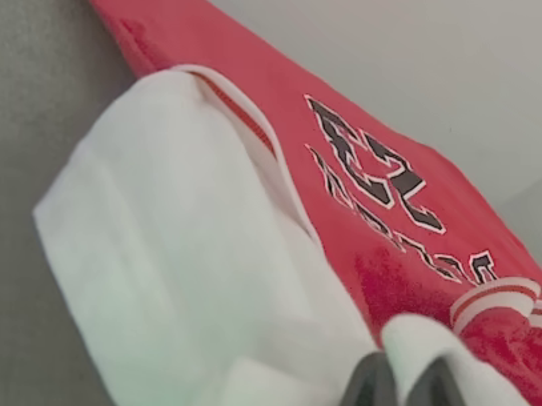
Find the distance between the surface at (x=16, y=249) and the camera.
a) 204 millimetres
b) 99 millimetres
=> a
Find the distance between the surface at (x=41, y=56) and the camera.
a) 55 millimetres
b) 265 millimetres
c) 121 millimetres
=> b
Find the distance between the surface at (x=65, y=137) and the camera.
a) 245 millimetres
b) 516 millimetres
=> a
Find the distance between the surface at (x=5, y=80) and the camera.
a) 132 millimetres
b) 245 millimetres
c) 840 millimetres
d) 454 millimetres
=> b
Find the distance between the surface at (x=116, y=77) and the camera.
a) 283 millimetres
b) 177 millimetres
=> a
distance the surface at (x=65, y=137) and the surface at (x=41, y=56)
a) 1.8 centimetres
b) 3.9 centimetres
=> b
